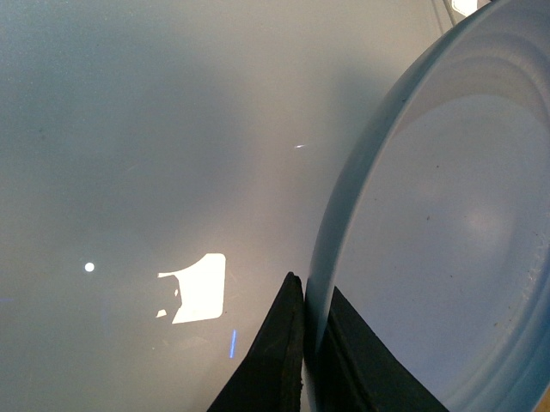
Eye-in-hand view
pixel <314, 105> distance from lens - 0.41m
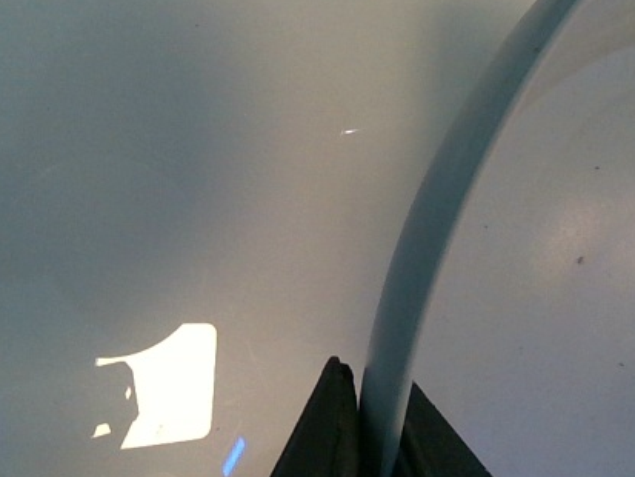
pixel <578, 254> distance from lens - 0.14m
